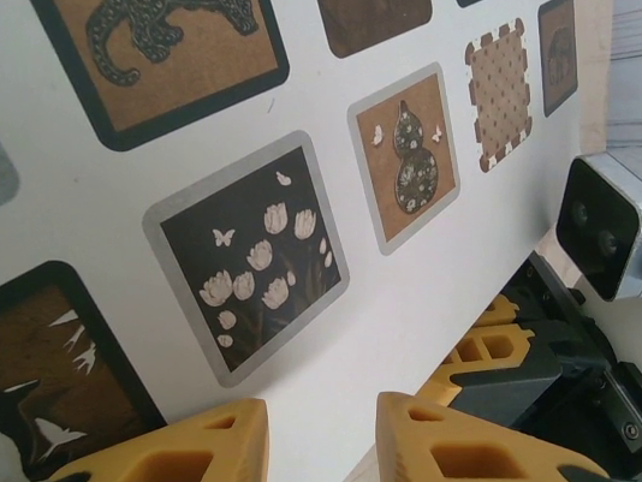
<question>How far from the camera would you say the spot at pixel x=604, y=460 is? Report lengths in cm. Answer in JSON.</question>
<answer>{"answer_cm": 16.7}</answer>
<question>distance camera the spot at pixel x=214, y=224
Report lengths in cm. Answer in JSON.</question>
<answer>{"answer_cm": 8.0}</answer>
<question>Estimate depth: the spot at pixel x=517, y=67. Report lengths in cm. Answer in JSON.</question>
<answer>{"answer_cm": 15.3}</answer>
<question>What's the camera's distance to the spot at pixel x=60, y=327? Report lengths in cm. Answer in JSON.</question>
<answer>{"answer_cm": 6.5}</answer>
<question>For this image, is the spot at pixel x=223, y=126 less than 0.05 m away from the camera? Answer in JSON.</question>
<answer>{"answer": false}</answer>
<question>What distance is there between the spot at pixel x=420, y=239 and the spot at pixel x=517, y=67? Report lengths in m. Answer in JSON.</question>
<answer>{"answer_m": 0.073}</answer>
